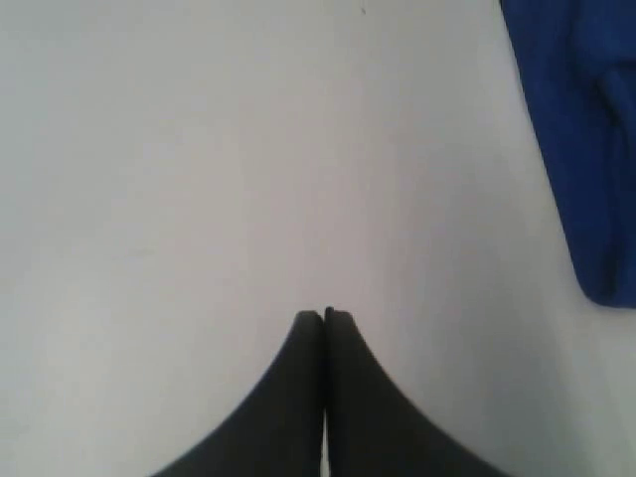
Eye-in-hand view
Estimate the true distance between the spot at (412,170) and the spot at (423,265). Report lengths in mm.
63
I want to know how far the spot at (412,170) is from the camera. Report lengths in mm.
315
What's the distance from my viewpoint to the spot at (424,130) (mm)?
326
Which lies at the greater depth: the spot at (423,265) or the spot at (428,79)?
spot at (428,79)
